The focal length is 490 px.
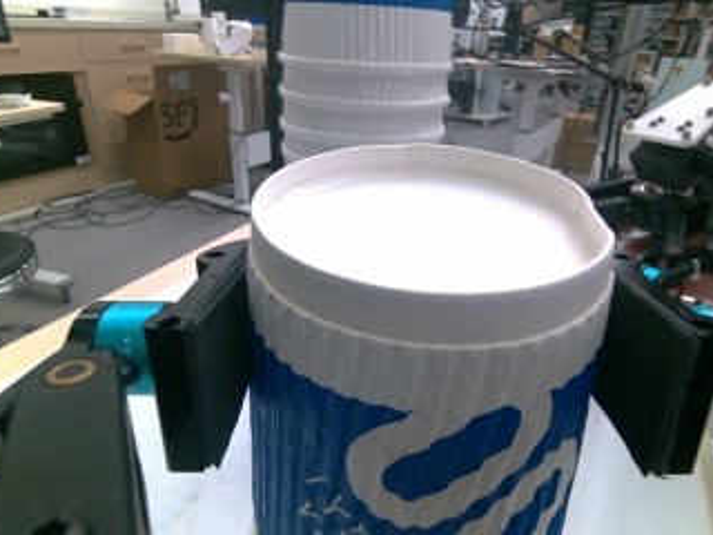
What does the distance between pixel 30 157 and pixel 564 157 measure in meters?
3.258

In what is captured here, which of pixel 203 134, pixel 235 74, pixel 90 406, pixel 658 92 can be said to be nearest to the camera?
pixel 90 406

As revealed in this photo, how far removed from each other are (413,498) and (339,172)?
6.4 cm

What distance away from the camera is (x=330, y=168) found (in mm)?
102

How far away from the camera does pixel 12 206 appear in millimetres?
2346

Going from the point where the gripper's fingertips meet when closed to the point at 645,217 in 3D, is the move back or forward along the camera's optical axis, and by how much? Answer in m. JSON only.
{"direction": "forward", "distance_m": 0.236}

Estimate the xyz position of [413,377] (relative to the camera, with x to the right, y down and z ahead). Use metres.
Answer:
(0.008, 0.015, 0.064)

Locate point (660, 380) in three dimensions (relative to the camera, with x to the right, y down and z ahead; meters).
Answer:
(0.047, 0.018, 0.074)

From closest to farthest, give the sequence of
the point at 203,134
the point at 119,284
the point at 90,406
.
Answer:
the point at 90,406, the point at 119,284, the point at 203,134

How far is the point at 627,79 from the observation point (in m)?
1.674

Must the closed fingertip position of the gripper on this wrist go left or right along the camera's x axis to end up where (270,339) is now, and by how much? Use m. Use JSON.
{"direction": "left", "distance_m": 0.026}

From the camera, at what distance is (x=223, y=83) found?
2.597 metres

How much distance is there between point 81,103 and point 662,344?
2972 mm

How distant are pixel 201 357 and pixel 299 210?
0.030 metres

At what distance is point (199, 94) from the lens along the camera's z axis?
2523mm

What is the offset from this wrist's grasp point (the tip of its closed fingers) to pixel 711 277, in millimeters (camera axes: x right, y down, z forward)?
(260, 0, 248)

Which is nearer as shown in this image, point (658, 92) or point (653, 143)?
point (653, 143)

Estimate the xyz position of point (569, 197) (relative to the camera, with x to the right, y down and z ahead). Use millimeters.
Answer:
(40, -13, 91)

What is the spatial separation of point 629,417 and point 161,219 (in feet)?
8.167

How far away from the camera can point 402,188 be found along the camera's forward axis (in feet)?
0.319

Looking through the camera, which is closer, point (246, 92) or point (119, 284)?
point (119, 284)

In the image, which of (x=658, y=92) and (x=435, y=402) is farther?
(x=658, y=92)

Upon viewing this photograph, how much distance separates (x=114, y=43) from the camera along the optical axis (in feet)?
8.471

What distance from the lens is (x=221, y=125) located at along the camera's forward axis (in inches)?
105.35

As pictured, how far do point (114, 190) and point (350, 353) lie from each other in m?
2.963

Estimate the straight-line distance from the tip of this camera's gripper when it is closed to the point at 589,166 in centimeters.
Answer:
370.7

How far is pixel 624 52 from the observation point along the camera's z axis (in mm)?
1641
